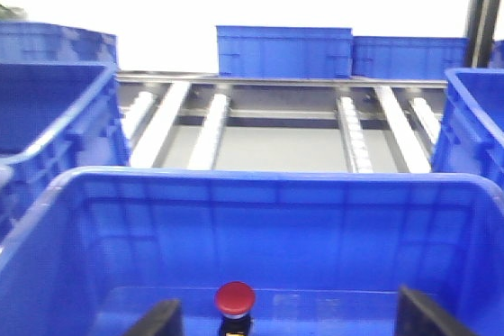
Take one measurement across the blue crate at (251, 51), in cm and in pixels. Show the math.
Physical span ≈ 42.6 cm
Edges: (218, 51), (350, 53)
Span in pixels = sqrt((350 - 218)^2 + (53 - 51)^2) = 132 px
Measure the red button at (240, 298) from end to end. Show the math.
Physical span ≈ 3.8 cm
Edges: (215, 298), (255, 298)
Span in pixels = 255 - 215 = 40 px
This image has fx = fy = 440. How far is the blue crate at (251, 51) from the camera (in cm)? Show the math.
Distance = focal length * physical span / span in pixels = 440 * 42.6 / 132 = 142.0 cm
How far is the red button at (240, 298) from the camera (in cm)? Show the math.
Distance = focal length * physical span / span in pixels = 440 * 3.8 / 40 = 41.8 cm
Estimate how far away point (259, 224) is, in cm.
47.5
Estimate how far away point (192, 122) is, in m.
1.060
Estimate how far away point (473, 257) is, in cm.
45.5
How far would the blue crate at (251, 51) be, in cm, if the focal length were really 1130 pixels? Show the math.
Distance = focal length * physical span / span in pixels = 1130 * 42.6 / 132 = 364.7 cm
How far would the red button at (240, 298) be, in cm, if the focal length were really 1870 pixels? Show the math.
Distance = focal length * physical span / span in pixels = 1870 * 3.8 / 40 = 177.7 cm
